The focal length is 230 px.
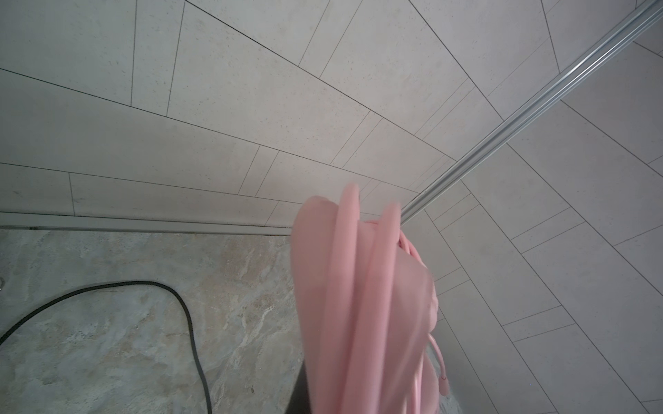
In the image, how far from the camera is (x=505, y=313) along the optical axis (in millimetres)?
590

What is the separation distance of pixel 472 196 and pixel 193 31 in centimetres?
71.3

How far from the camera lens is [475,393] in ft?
2.061

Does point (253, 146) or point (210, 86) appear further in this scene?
point (253, 146)

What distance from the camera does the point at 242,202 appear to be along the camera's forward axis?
0.498 metres

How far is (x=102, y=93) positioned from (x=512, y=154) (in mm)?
815

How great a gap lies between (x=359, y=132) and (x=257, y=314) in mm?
379

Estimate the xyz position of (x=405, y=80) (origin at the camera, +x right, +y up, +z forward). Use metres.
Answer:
(0.147, 0.224, 0.396)

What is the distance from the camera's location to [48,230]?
0.334 m

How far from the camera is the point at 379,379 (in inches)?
2.56

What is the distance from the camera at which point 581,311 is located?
494 millimetres

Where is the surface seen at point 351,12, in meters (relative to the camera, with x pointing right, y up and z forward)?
(0.039, 0.244, 0.291)

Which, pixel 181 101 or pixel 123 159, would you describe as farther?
pixel 123 159

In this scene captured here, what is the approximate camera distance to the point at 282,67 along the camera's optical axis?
315 mm

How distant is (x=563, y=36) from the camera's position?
16.92 inches

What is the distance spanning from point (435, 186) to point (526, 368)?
18.85 inches

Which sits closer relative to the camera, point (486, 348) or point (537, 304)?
point (537, 304)
